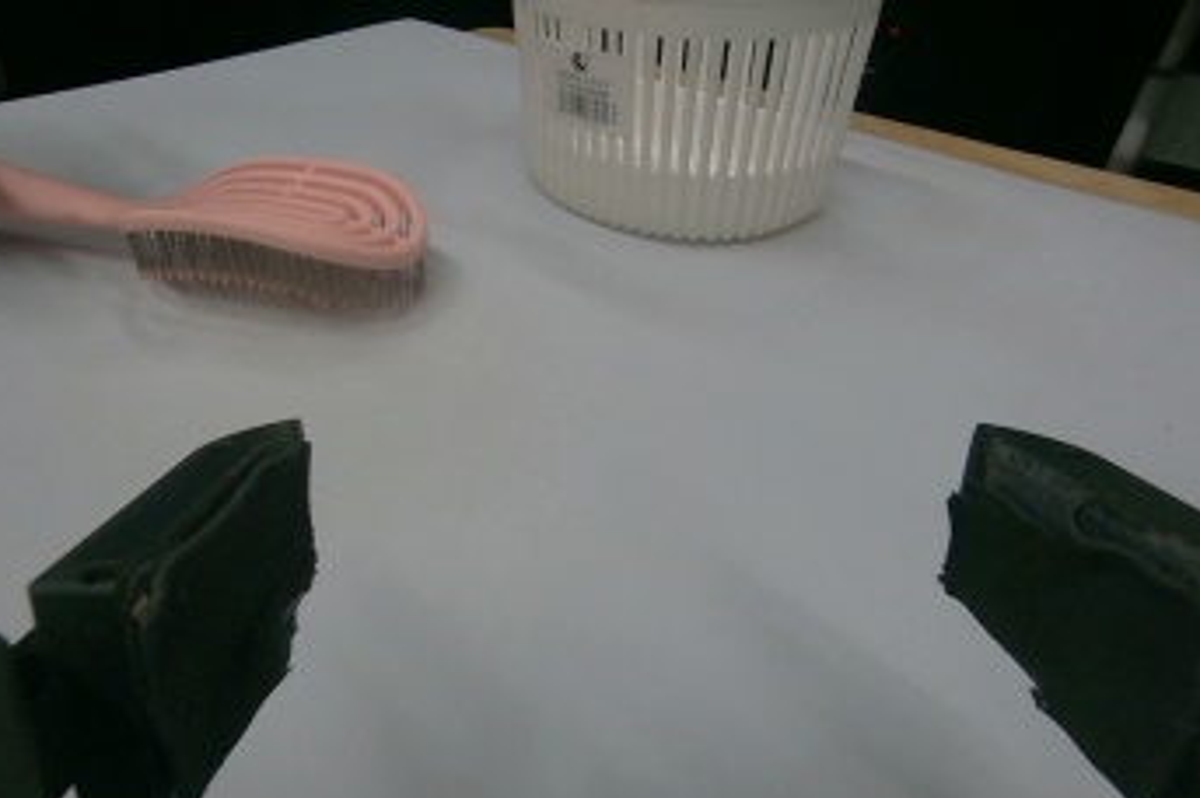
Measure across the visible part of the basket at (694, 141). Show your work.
True span ≈ 13.7 cm
Opposite edges: (526, 120), (848, 120)
Span in pixels = 848 - 526 = 322 px
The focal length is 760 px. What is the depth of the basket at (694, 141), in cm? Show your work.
Distance = focal length · true span / span in pixels = 760 · 13.7 / 322 = 32.3 cm
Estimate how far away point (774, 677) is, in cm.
16.9
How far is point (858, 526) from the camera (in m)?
0.20
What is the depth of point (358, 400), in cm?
24.7
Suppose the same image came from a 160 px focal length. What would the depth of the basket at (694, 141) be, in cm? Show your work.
Distance = focal length · true span / span in pixels = 160 · 13.7 / 322 = 6.8 cm
